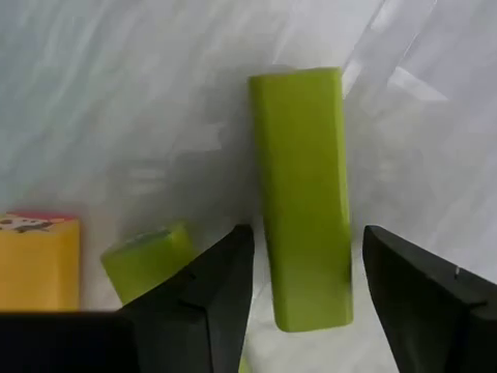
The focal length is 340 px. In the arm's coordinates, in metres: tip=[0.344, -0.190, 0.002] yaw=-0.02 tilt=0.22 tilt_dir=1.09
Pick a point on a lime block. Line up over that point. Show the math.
Lime block: pixel (300, 197)
Where the gripper would land: (303, 244)
Gap right in the image: about -0.003 m
Gap up in the image: about 0.018 m
Image right, in the arm's axes = (cos(yaw), sin(yaw)) = (cos(-0.02), sin(-0.02)) = (1.000, -0.020)
Image up, in the arm's axes = (-sin(yaw), cos(yaw)) = (0.020, 1.000)
Move = gap right * image right + gap up * image up = -0.003 * (1.000, -0.020) + 0.018 * (0.020, 1.000) = (-0.003, 0.018) m
Target = tip + move = (0.344, -0.190) + (-0.003, 0.018) = (0.341, -0.172) m
Length of the move = sqrt((-0.003)^2 + 0.018^2) = 0.018 m
Already lined up (within 0.02 m)? 0.018 < 0.02, so yes
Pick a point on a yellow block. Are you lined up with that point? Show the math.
Yellow block: pixel (29, 258)
Where the gripper would land: (303, 244)
Gap right in the image: about -0.082 m
Gap up in the image: about -0.001 m
Image right, in the arm's axes = (cos(yaw), sin(yaw)) = (cos(-0.02), sin(-0.02)) = (1.000, -0.020)
Image up, in the arm's axes = (-sin(yaw), cos(yaw)) = (0.020, 1.000)
Move = gap right * image right + gap up * image up = -0.082 * (1.000, -0.020) + (-0.001) * (0.020, 1.000) = (-0.082, 0.001) m
Target = tip + move = (0.344, -0.190) + (-0.082, 0.001) = (0.262, -0.189) m
Length of the move = sqrt((-0.082)^2 + 0.001^2) = 0.082 m
Lined up (within 0.02 m)? 0.082 >= 0.02, so no
